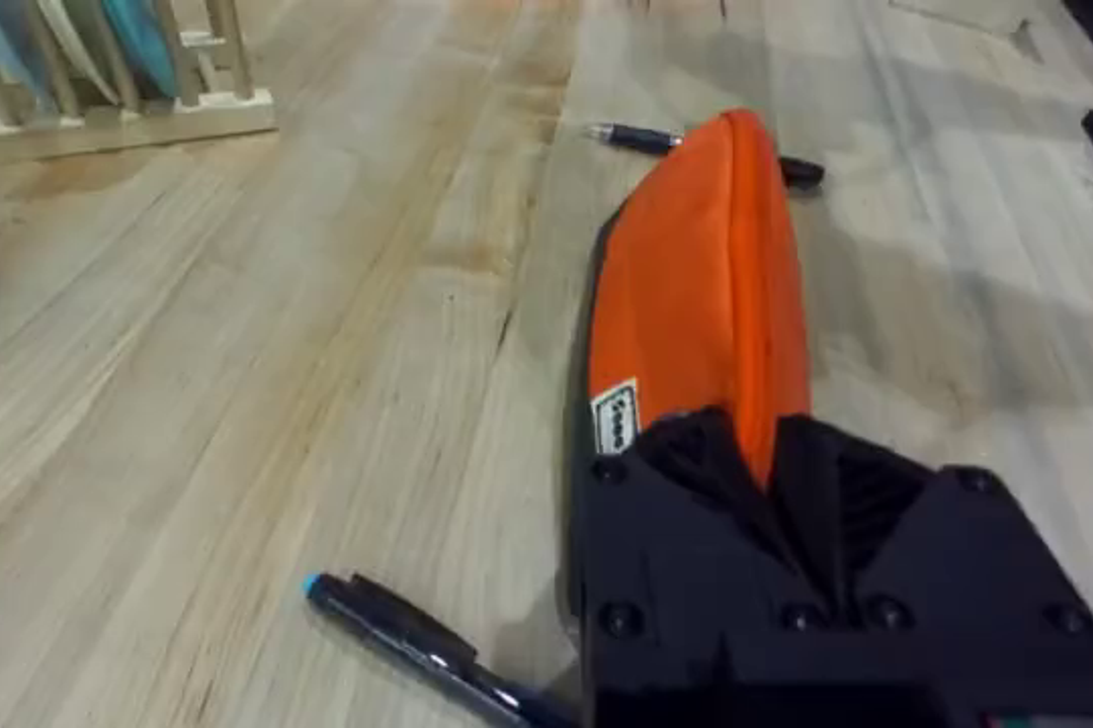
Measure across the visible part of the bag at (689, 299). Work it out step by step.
Actual span ≈ 7.4 cm
Edge pixels: (594, 304), (803, 294)
Span in the image = √((803 - 594)² + (304 - 294)²) = 209 px
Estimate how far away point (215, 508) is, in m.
0.248
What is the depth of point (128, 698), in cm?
20.7
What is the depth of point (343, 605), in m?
0.224
